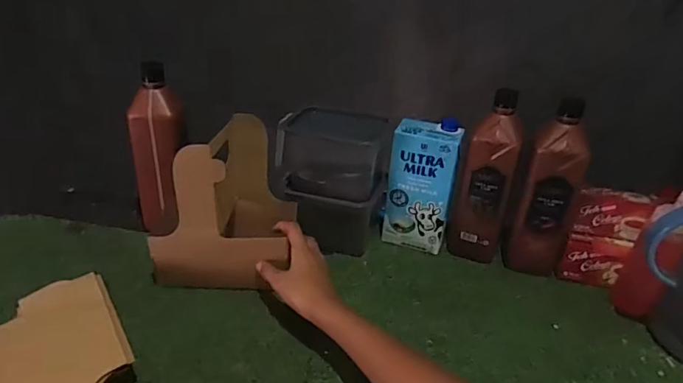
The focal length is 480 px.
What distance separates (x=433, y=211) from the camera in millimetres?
732

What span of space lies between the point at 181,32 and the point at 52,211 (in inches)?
34.44

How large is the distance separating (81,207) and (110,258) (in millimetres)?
1436

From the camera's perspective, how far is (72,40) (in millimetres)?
1874

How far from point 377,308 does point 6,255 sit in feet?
1.708

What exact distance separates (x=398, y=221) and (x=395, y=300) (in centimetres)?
14.3

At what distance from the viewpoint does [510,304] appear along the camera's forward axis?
0.678m

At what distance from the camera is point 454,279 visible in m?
0.736

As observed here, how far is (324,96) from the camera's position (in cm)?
189.7

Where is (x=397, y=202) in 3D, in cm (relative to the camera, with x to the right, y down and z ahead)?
(8.7, 1.8, 74.5)

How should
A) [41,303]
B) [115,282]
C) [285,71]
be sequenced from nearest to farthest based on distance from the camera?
[41,303], [115,282], [285,71]

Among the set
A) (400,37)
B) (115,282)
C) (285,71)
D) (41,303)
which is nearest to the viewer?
(41,303)

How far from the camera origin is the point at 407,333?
617 millimetres

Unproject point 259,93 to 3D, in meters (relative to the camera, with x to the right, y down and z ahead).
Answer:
(-0.342, -0.406, 2.004)

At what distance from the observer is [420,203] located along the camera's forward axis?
731 mm

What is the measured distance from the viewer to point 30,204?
185.7 cm

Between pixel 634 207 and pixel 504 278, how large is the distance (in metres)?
0.208

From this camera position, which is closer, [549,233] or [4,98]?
[549,233]

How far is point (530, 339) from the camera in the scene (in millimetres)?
604

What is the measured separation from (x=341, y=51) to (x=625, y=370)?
1.479m

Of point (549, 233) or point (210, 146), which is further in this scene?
point (549, 233)

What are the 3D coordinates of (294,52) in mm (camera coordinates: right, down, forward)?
(-184, -546, 1894)

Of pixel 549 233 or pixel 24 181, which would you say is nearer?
pixel 549 233
